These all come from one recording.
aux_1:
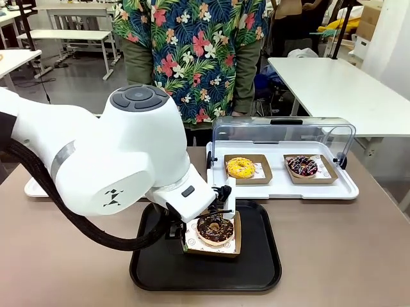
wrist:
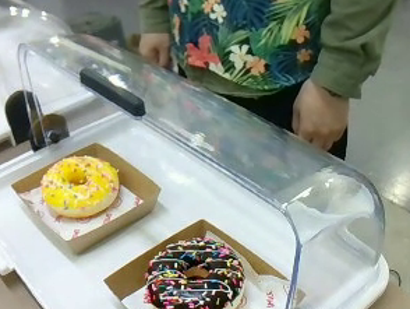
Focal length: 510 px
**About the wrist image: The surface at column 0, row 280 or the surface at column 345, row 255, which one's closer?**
surface at column 345, row 255

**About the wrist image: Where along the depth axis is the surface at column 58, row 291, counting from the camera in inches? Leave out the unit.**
19.2

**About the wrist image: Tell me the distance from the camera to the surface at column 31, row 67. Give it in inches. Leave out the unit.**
24.8

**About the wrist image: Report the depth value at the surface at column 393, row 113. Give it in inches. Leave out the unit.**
91.5

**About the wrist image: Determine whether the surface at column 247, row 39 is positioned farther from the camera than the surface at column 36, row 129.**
yes

